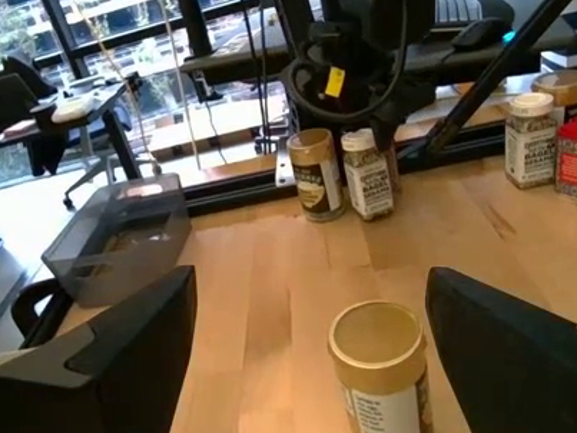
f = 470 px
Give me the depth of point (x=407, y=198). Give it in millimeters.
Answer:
626 mm
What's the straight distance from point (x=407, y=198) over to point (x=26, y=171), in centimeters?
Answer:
342.7 cm
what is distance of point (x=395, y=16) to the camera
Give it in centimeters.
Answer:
37.3 cm
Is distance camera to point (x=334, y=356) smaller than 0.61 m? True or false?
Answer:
true
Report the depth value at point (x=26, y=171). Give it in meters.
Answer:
3.308 m
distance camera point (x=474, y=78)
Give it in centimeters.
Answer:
87.3 cm
